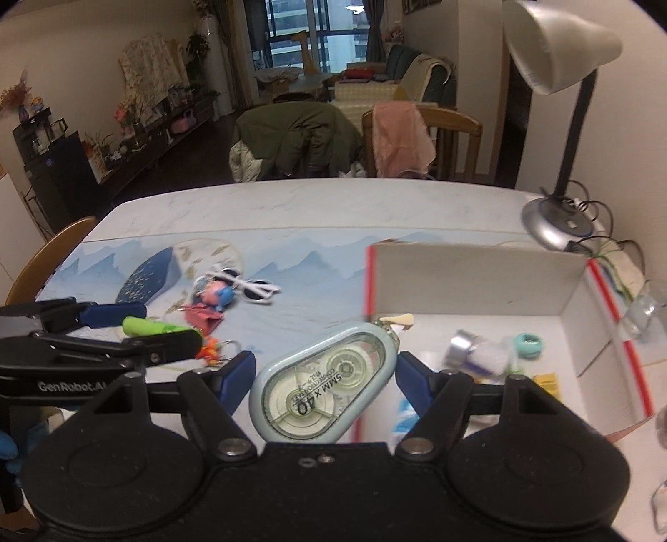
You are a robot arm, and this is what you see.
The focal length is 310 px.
| distance from camera to point (299, 81) | 11.0ft |
| Distance (the correction tape dispenser @ (327, 386), point (462, 203)) | 1.8ft |
| point (179, 44) observed depth | 9.6ft |
| distance from camera to point (555, 319) | 1.1ft |
| the correction tape dispenser @ (327, 386) z-depth | 0.4ft |
| camera-to-point (349, 49) distance | 12.1ft |
| point (365, 92) range from camera | 7.0ft |
